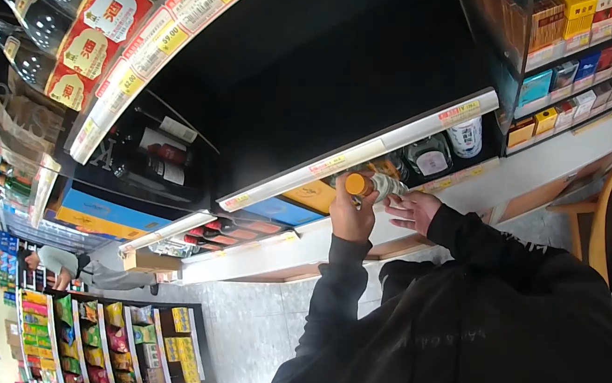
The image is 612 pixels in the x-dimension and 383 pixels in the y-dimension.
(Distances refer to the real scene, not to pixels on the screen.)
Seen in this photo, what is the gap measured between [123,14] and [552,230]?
5.338 feet

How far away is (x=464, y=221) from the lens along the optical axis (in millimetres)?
433

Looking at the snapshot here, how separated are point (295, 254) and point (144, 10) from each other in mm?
808

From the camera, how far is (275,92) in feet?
2.20

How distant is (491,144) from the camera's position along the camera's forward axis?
535 mm

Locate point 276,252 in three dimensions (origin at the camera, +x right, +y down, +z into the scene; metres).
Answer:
(-0.098, 0.195, 0.909)

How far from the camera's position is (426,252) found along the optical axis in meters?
1.42

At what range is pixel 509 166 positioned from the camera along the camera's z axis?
0.57 metres

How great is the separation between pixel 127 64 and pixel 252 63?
45.9 centimetres

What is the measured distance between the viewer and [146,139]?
524 mm

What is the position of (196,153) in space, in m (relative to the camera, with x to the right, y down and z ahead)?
(-0.261, -0.083, 0.640)

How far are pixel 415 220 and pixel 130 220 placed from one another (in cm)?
64.4

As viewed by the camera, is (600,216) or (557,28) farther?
(600,216)

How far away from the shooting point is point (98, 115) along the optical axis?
10.34 inches

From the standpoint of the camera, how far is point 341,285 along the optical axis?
1.429ft

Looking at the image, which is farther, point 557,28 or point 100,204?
point 100,204

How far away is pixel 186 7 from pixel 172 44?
36 millimetres

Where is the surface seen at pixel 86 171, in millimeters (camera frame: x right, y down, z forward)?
(-445, -23, 450)

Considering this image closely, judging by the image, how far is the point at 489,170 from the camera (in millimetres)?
581

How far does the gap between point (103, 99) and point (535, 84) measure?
59.7 cm
